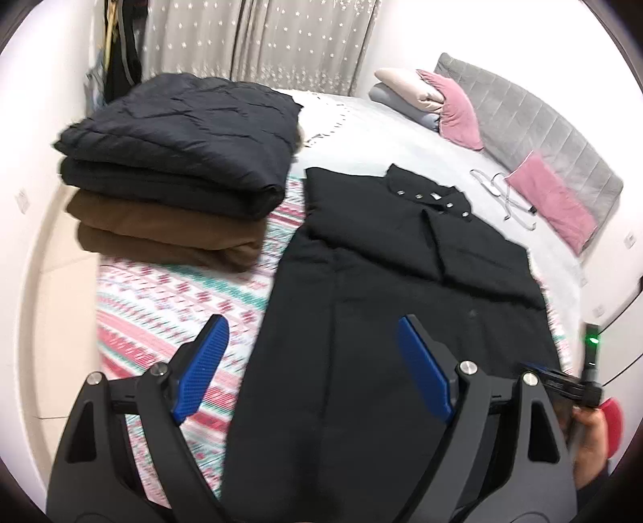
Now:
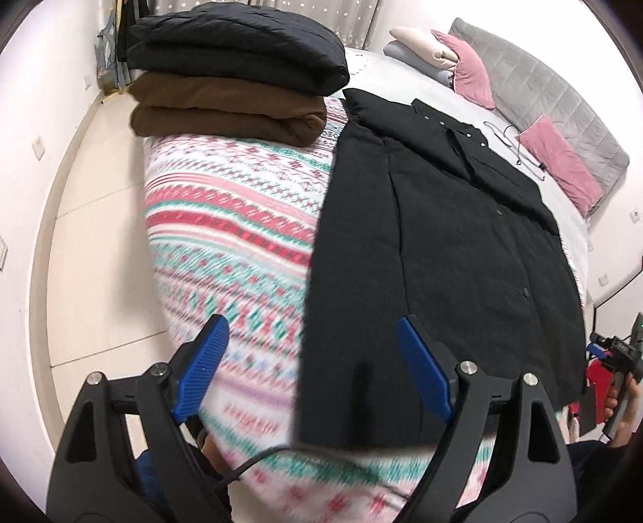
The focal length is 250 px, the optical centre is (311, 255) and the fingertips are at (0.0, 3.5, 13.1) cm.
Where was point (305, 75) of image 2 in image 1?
[232, 197]
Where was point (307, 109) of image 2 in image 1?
[237, 240]
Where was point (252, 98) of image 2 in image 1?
[180, 230]
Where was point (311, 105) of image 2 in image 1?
[242, 234]
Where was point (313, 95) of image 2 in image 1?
[245, 220]
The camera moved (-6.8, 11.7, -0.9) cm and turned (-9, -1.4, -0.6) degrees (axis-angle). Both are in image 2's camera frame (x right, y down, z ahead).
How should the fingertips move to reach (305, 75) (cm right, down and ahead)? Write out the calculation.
Match in image 1: (232, 197)
Lens distortion: too large to triangulate
Depth by eye ≈ 23.8 cm
Right of the camera ≈ -0.7 cm
Down from the camera ≈ -21.2 cm
Offset = (right, down, depth) - fingertips = (-0.7, -21.2, 23.8) - (0.0, 3.5, 13.1) = (-0.7, -24.7, 10.7) cm
Would closing now pinch that exact spot? no
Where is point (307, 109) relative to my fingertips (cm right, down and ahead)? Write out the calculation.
Match in image 1: (237, 240)
Lens distortion: too large to triangulate
Depth by eye ≈ 26.2 cm
Right of the camera ≈ -0.5 cm
Down from the camera ≈ -17.4 cm
Offset = (right, down, depth) - fingertips = (-0.5, -17.4, 26.2) - (0.0, 3.5, 13.1) = (-0.5, -20.9, 13.1) cm
Would closing now pinch that exact spot? no
